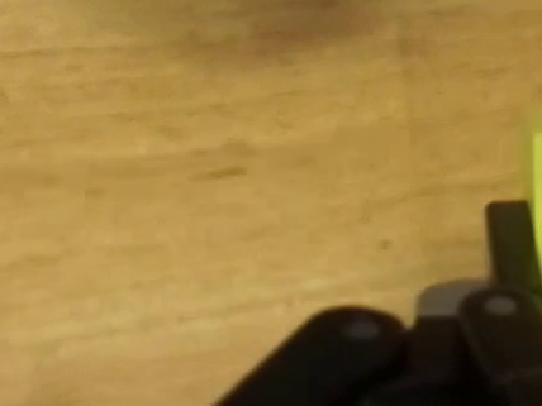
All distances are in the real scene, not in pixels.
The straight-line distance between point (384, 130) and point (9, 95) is 94 mm.
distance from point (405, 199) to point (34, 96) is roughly 98 mm
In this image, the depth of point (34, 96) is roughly 243 mm.
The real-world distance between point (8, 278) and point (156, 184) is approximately 42 mm.
